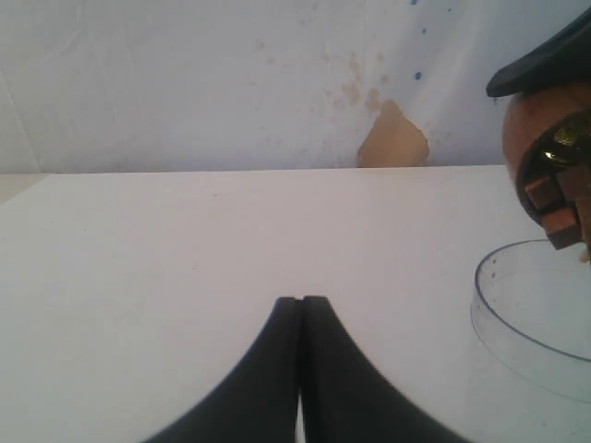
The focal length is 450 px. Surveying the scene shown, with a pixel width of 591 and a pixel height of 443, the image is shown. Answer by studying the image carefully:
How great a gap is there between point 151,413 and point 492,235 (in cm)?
33.6

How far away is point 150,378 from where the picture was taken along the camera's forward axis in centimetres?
30.1

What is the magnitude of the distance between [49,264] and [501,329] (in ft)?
1.273

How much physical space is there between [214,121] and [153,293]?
300 millimetres

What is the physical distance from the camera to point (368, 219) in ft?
1.578

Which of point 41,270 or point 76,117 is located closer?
point 41,270

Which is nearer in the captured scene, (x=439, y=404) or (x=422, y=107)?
(x=439, y=404)

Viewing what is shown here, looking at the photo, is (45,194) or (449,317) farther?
(45,194)

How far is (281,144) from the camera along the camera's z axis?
62.8 centimetres

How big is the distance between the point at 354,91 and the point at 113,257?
34.9 cm

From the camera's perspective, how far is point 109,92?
604 millimetres

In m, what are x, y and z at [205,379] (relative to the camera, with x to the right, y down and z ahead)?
(-0.058, 0.116, 0.298)

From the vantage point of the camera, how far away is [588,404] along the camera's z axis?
0.874ft

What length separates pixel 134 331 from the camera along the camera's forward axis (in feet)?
1.120

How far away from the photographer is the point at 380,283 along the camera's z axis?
38.1 centimetres

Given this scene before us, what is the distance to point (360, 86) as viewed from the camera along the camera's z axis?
0.579 metres

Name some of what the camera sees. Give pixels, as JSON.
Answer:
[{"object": "clear measuring cup", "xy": [530, 305]}]

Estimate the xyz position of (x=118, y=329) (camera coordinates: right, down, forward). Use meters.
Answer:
(-0.132, 0.096, 0.344)
